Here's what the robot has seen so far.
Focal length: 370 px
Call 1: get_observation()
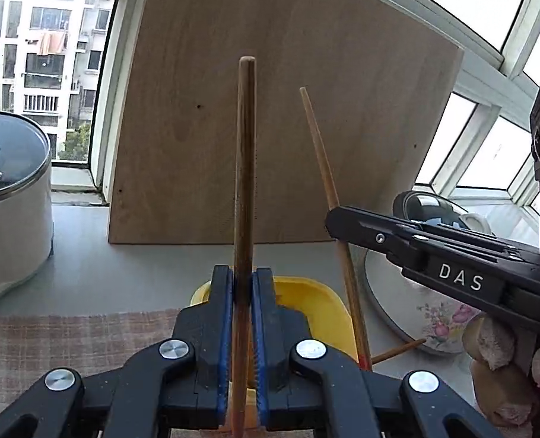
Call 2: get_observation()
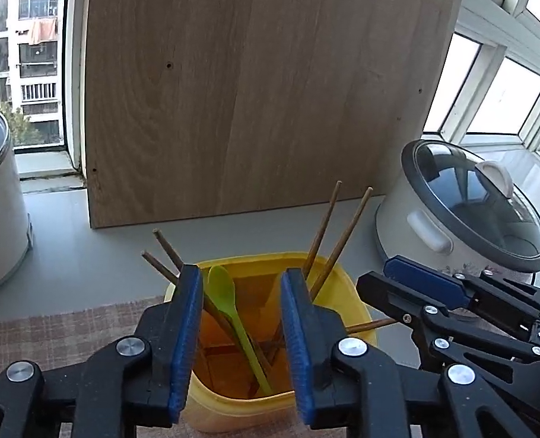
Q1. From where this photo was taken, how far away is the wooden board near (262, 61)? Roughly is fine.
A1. 16 inches

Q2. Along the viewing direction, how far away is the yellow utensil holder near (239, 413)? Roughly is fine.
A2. 8 inches

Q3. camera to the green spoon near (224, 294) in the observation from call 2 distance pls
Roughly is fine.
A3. 11 inches

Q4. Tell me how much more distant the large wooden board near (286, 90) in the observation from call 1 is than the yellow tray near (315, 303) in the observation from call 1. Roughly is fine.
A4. 4 inches

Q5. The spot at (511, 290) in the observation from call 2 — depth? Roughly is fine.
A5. 7 inches

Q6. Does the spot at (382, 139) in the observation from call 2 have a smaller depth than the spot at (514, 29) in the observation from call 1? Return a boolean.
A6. true

